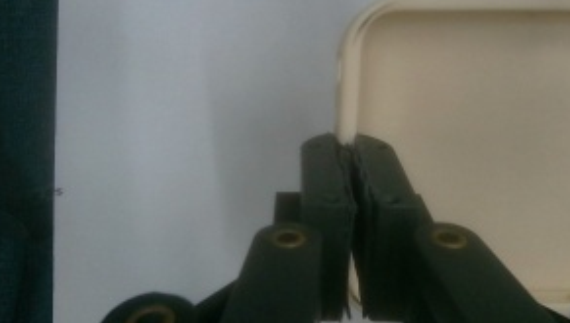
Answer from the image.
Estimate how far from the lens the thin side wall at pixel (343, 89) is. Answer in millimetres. About 113 mm
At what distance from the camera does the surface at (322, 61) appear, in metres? About 0.201 m
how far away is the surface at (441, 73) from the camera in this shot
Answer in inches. About 5.6 in
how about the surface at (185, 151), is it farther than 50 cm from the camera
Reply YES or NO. NO
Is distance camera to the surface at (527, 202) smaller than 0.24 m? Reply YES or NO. YES
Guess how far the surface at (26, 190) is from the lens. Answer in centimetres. About 24.5 cm
